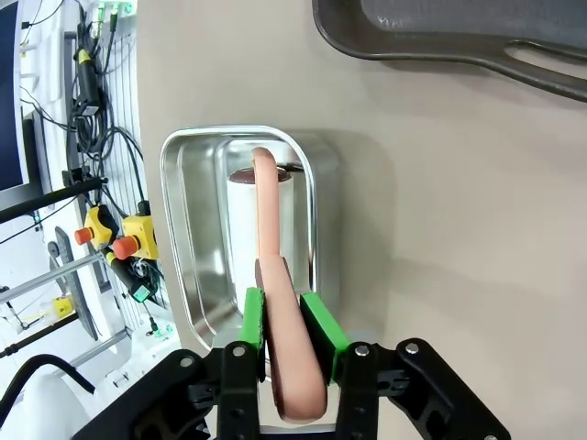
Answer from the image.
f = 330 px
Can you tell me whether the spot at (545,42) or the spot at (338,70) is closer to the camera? the spot at (545,42)
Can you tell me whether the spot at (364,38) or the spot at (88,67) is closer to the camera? the spot at (364,38)
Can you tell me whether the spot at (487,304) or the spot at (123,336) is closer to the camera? the spot at (487,304)
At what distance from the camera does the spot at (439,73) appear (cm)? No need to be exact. 16 cm
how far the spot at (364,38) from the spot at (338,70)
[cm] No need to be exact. 3 cm
